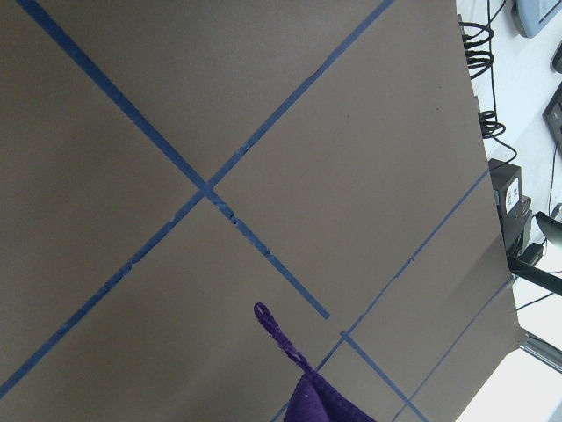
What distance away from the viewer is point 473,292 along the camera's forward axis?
93.0 cm

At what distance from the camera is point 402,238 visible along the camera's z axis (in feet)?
2.201

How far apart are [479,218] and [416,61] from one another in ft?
1.339

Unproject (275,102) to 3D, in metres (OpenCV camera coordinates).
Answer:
(-0.006, -0.116, 0.426)

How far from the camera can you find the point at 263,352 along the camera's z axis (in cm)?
57.2

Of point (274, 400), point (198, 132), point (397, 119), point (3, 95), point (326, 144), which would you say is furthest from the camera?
point (274, 400)

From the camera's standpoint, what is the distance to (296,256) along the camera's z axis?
53.5 centimetres

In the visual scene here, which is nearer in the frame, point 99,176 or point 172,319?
point 99,176

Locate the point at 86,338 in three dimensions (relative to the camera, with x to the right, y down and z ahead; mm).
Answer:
(-192, 124, 402)

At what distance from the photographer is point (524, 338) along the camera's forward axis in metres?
1.270

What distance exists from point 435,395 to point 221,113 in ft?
3.184

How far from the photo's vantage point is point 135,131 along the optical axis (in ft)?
1.163

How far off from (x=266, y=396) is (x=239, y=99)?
0.444 meters

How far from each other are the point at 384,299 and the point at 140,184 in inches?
19.17

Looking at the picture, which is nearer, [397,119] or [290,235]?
[290,235]

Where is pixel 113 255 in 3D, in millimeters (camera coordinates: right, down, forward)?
(-158, 40, 386)

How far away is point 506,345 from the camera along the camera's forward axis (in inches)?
48.88

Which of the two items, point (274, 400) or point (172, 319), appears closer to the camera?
point (172, 319)

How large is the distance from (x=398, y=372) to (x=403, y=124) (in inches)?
21.66

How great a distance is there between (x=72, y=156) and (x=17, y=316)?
5.90 inches

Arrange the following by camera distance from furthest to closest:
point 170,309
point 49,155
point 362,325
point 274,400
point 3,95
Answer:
point 362,325 → point 274,400 → point 170,309 → point 49,155 → point 3,95

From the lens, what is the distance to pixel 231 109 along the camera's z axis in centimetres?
40.0

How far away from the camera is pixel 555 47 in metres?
0.923
